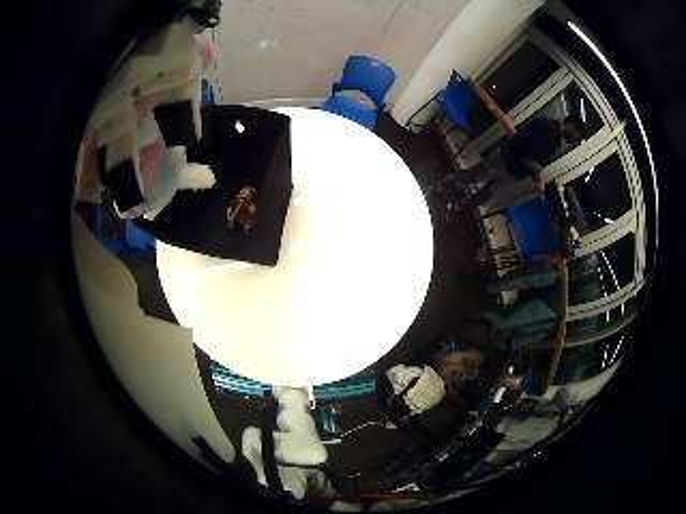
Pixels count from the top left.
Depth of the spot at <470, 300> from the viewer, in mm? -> approx. 1550 mm
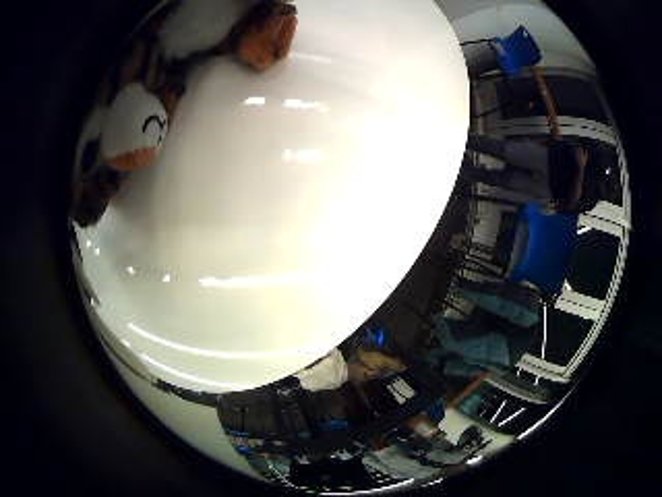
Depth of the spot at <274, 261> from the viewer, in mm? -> approx. 76 mm
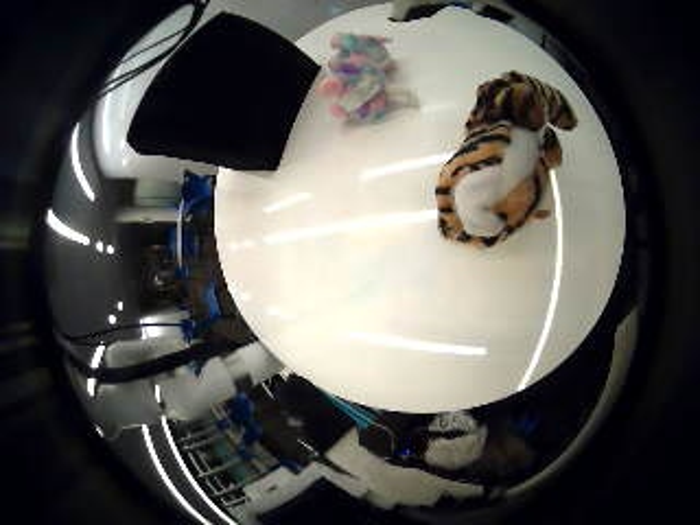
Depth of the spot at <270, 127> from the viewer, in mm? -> approx. 227 mm
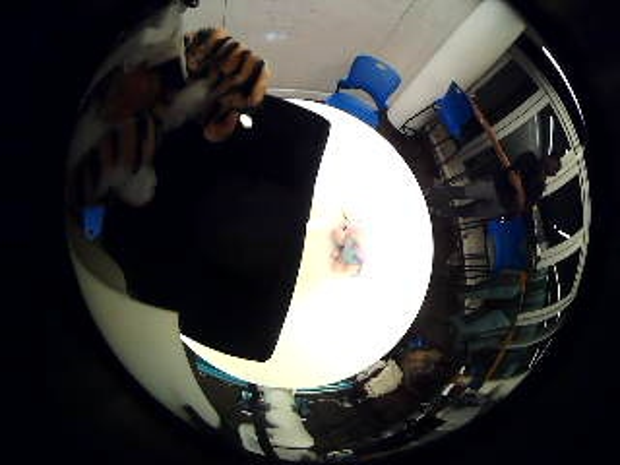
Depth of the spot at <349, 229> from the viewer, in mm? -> approx. 368 mm
